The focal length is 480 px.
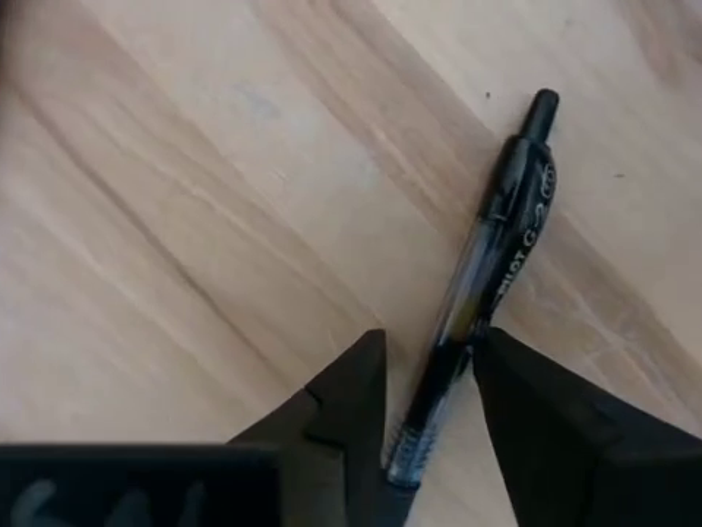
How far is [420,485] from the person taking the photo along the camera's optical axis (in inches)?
4.40

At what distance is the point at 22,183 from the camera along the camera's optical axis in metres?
0.116

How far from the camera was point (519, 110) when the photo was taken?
103 mm

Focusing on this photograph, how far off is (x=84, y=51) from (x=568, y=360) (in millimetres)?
131

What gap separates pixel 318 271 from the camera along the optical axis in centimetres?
11.4

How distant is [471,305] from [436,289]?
0.013 m

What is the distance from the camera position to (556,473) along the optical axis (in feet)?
0.216

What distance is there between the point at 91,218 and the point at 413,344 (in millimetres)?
82

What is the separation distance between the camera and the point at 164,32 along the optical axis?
0.110m

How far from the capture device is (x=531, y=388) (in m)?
0.073

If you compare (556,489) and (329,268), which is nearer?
(556,489)

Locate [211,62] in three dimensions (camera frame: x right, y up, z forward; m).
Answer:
(-0.031, 0.046, 0.110)

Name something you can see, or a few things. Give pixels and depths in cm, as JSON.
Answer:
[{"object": "pen", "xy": [493, 278], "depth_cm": 9.9}]

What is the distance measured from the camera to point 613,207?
10.1cm

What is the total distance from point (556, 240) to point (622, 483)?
0.063m

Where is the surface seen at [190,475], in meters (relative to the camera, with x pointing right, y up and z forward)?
(-0.012, -0.016, 0.036)

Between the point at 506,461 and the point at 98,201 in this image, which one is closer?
the point at 506,461
